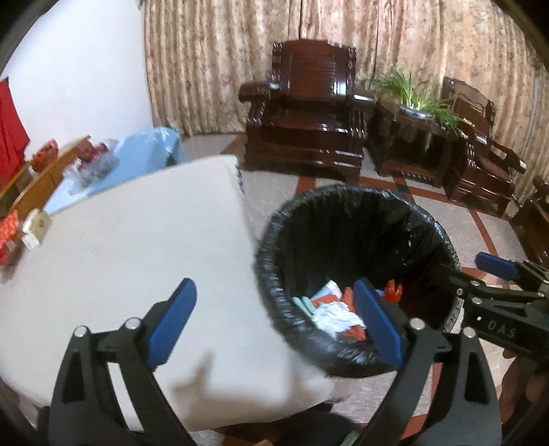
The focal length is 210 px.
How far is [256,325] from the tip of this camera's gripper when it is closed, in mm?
143

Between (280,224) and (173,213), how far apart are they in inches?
9.07

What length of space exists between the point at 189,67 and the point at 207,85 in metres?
0.326

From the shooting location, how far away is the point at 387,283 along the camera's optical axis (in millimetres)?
413

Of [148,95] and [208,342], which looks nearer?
[208,342]

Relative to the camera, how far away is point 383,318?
0.076 m

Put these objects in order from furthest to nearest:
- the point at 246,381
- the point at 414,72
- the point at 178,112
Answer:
the point at 178,112 > the point at 414,72 > the point at 246,381

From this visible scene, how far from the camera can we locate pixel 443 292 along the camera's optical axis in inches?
10.25

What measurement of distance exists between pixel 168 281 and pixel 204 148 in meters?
1.850

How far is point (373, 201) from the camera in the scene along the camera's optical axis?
386 millimetres

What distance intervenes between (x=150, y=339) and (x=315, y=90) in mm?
1861

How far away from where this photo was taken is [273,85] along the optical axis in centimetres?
147.5

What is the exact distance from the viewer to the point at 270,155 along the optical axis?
1.344 metres

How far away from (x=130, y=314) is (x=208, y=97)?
7.468 feet

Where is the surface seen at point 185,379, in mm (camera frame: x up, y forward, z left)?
(-183, 183, 106)

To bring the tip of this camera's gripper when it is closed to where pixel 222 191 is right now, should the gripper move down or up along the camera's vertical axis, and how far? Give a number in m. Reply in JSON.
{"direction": "up", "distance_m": 0.107}

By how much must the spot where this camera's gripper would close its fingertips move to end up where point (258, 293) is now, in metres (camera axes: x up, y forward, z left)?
(-0.057, 0.142, 0.022)

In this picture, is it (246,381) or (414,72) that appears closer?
(246,381)

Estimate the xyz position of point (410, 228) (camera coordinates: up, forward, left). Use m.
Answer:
(-0.006, 0.349, -0.263)

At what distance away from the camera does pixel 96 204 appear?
43.9cm

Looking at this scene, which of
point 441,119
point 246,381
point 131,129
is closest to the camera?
point 246,381

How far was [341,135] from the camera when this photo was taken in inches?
45.26

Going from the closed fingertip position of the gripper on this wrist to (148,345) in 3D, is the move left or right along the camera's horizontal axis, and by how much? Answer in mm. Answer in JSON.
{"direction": "left", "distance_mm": 48}

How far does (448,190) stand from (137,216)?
75.42 inches

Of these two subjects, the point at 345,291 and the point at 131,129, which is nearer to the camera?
the point at 345,291

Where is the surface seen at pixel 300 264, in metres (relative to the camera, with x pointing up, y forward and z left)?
(-0.081, 0.427, -0.051)

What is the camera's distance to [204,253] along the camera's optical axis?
0.325 meters
